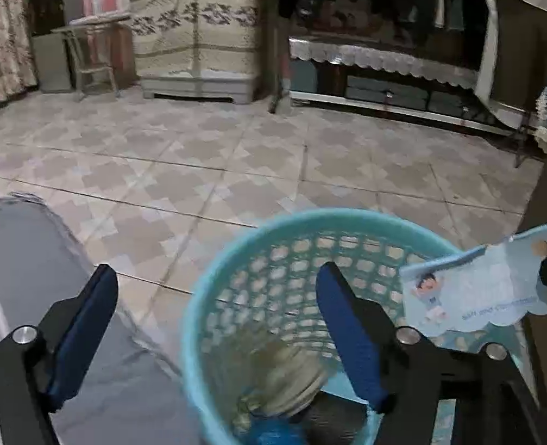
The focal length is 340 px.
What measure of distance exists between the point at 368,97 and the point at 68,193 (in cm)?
163.2

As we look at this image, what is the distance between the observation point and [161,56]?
1.717 m

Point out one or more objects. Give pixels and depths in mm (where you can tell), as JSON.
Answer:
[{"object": "basket", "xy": [215, 267], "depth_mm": 232}, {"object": "blue wrapper", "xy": [503, 281]}, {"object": "striped cushion", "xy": [118, 409], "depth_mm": 163}]

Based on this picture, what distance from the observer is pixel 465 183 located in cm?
135.8

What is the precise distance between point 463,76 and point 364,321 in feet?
6.769

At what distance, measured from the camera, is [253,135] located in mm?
1566

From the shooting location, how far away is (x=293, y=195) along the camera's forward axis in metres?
1.195

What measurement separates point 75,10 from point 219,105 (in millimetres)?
1465

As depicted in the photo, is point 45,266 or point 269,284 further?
point 269,284

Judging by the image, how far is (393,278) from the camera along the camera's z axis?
31.6cm

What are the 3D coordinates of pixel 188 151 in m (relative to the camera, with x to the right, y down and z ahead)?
(-0.365, -0.307, 1.401)

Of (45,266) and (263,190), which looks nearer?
(45,266)

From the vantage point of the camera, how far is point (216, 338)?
217 millimetres

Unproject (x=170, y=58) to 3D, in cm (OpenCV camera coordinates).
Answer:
(-58.1, -95.2, 172.1)

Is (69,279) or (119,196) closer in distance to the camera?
(69,279)

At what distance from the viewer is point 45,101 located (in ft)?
6.350

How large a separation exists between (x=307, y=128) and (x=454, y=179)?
0.778 metres

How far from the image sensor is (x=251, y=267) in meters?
0.269
